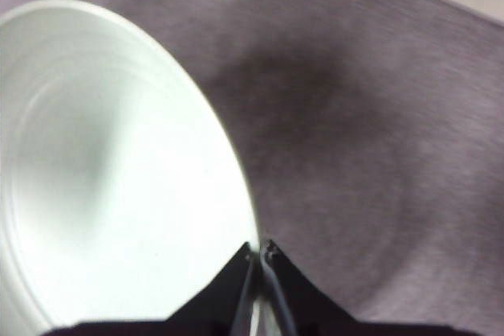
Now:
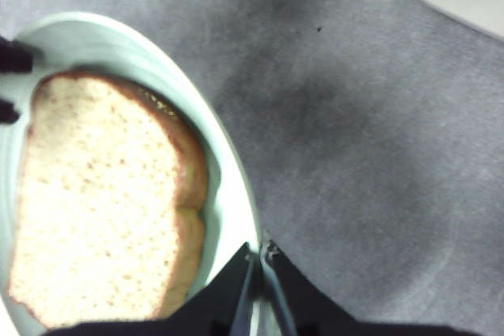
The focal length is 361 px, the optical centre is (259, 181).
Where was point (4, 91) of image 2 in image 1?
out of view
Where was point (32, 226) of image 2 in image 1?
out of view
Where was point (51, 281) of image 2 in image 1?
out of view
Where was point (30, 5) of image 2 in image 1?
out of view
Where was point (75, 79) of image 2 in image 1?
moved
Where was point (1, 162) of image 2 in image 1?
out of view
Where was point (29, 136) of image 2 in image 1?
out of view
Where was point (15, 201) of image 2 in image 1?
out of view
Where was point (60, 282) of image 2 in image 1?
out of view
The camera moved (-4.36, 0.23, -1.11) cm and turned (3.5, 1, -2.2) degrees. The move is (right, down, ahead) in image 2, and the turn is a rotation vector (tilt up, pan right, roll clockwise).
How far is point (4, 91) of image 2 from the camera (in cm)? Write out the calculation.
Same point in image 1: out of view, so can't triangulate
Depth by eye ≈ 18.4 cm
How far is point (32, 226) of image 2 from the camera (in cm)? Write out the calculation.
Same point in image 1: out of view, so can't triangulate
Depth by eye ≈ 19.3 cm
